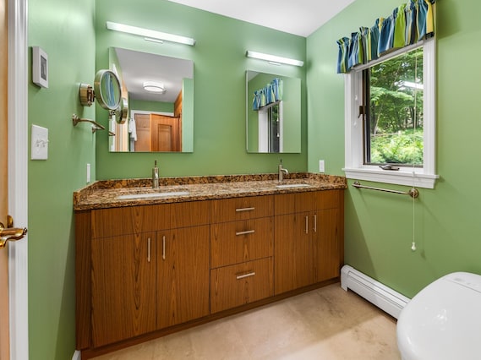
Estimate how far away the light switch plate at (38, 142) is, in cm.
86.5
